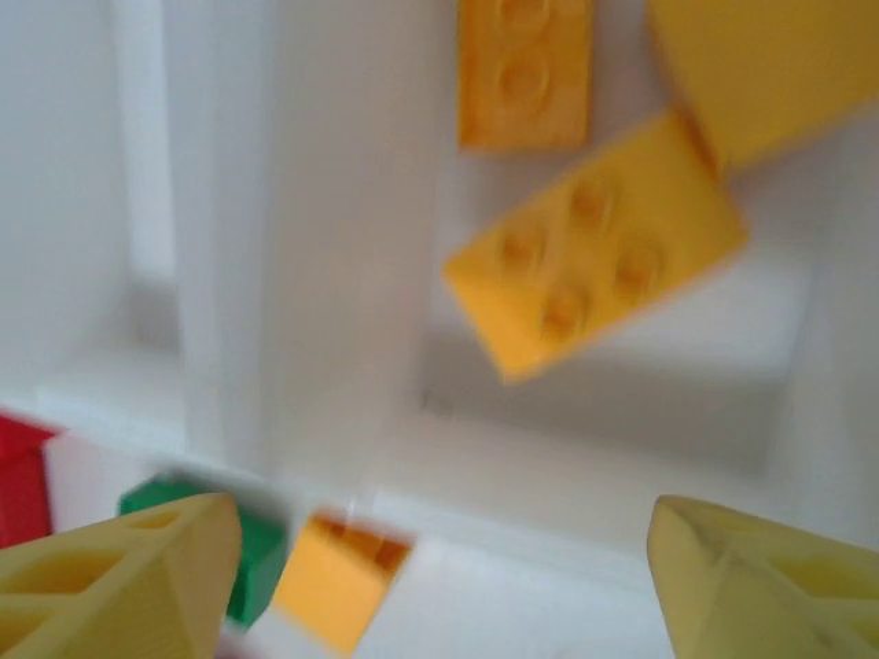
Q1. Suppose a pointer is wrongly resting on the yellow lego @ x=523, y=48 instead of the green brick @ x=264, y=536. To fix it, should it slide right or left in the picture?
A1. Left.

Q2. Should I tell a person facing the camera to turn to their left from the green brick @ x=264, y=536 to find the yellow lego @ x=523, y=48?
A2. Yes.

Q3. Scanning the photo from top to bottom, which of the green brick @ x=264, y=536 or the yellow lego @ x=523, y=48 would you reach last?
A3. The green brick.

